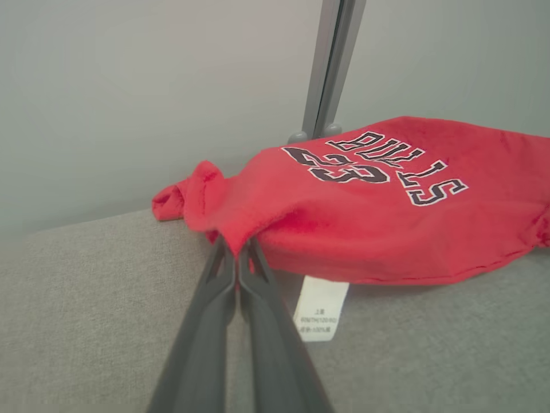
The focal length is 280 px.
Prompt: From where this photo was taken, how far away is the spot at pixel <500, 183>? Answer in cm. No need to be exact. Just the number.
Response: 27

Prompt: From where this photo was taken, how far away is the spot at pixel <436, 179>? Answer in cm. No need to be exact. Just the number.
Response: 27

Prompt: Along the optical axis, what's the offset from the spot at pixel <137, 328> to the spot at pixel <441, 269>? Answer in cm. No need to be exact. Just the number.
Response: 4

Prompt: Please give distance of the spot at pixel <130, 354> from the spot at pixel <121, 243>. Answer in cm. No need to be exact. Just the number.
Response: 9

